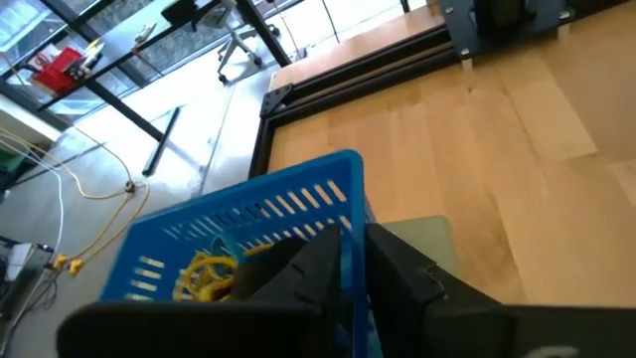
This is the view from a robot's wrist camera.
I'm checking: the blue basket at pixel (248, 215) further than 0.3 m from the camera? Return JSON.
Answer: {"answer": false}
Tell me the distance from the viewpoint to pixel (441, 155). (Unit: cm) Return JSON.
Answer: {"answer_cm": 36.5}
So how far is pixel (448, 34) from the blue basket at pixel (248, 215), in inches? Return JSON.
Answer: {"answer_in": 16.5}
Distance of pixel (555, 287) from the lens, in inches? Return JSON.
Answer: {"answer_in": 9.8}
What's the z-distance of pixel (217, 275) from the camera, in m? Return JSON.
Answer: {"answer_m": 0.167}
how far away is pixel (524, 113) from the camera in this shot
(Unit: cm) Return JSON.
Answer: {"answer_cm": 34.5}
